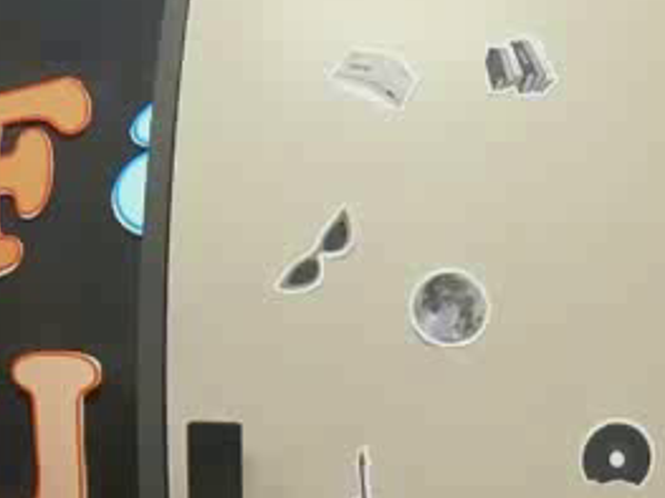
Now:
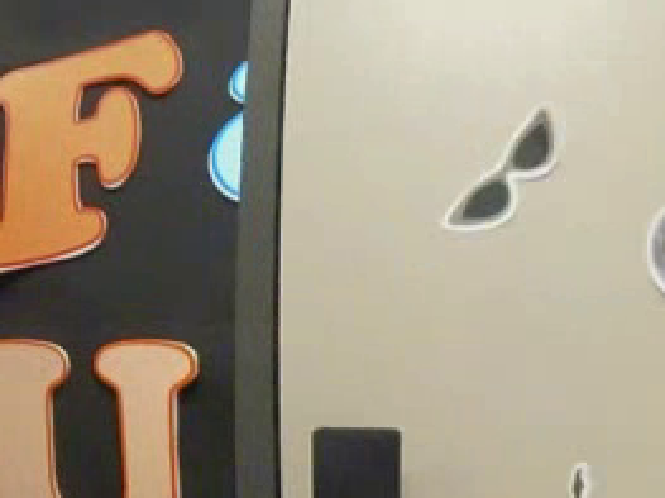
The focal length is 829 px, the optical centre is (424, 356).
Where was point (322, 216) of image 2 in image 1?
[195, 274]
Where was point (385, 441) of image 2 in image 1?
[231, 432]
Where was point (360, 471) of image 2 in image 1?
[212, 454]
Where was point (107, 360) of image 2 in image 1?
[22, 368]
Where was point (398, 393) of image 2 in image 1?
[239, 404]
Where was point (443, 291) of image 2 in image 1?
[273, 335]
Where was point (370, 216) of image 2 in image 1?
[227, 278]
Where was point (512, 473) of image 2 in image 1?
[316, 454]
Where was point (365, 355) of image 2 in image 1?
[221, 374]
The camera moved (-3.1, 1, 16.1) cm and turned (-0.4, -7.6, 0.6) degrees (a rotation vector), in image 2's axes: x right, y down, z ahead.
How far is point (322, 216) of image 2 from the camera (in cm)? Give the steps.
In image 1: (195, 274)
Lens distortion: too large to triangulate
Depth by eye ≈ 31.6 cm
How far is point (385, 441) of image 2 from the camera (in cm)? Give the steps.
In image 1: (231, 432)
Lens distortion: too large to triangulate
Depth by eye ≈ 30.7 cm
